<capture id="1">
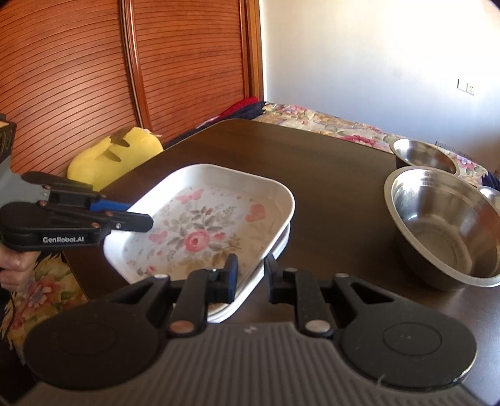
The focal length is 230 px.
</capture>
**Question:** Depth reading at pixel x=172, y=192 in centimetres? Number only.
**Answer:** 22

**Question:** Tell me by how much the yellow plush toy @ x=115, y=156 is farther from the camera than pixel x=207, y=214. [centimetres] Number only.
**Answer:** 45

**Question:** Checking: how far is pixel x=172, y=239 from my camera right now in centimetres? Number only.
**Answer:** 18

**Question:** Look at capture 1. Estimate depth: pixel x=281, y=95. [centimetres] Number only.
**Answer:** 210

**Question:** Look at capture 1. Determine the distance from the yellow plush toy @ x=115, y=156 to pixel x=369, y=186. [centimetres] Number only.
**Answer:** 72

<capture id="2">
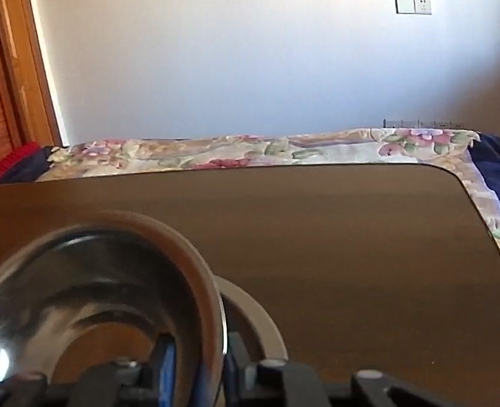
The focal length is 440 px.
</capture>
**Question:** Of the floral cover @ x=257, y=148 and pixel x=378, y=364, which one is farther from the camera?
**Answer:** floral cover @ x=257, y=148

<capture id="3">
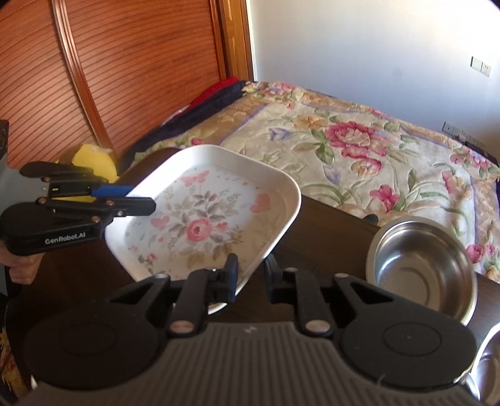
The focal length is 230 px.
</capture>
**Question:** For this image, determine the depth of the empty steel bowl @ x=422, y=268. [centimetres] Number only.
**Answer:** 19

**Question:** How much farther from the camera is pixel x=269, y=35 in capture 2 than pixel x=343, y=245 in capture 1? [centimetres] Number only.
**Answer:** 175

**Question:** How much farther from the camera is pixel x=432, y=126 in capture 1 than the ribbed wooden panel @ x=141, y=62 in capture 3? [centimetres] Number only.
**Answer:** 72

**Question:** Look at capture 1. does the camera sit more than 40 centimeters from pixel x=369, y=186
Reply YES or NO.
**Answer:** NO.

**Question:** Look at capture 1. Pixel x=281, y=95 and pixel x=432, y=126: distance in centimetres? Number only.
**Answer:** 146

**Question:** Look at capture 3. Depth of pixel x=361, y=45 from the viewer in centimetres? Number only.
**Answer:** 124

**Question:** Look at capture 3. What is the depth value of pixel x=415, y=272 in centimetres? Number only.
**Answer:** 19

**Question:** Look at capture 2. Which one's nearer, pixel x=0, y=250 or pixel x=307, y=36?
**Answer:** pixel x=0, y=250

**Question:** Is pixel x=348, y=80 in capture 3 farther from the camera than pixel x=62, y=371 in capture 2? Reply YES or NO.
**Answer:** YES.

